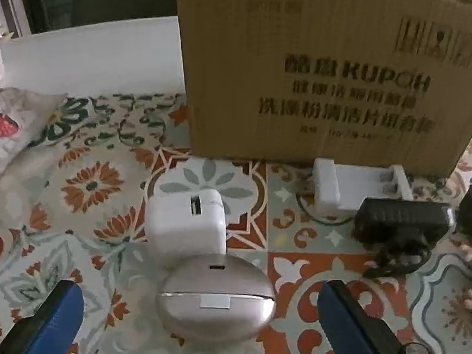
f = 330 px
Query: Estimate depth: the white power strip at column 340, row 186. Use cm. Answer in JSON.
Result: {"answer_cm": 23}
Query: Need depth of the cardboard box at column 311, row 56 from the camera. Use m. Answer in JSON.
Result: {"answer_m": 0.19}
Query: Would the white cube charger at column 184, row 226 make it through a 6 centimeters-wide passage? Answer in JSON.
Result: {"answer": true}
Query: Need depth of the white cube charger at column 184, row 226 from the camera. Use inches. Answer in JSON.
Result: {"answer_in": 7}
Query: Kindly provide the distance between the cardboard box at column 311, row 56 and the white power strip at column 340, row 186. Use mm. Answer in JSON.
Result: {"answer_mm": 98}
